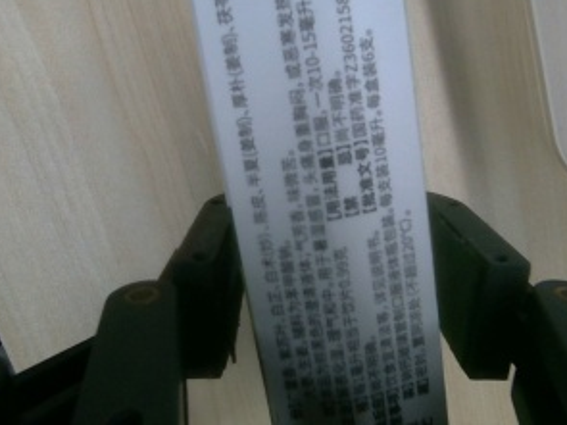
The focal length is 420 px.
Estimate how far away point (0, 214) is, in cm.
14.8
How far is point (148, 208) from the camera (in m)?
0.151
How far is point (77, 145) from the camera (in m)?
0.145
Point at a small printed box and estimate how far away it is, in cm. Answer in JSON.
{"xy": [323, 202], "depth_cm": 5.7}
